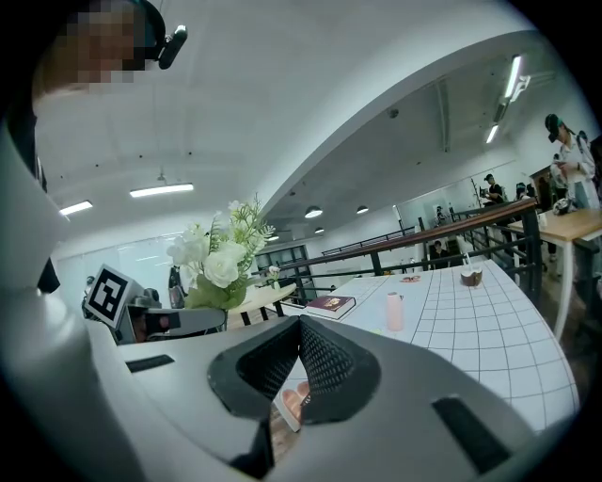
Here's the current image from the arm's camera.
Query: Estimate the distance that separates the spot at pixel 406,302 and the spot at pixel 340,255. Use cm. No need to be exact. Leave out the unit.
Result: 98
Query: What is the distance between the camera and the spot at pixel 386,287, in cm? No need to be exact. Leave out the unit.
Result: 74
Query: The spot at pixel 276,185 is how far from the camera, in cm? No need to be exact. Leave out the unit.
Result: 211
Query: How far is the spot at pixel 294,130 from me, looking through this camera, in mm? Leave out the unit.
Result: 1593
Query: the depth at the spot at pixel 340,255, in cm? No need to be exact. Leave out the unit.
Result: 147
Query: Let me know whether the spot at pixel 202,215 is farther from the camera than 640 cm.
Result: nope
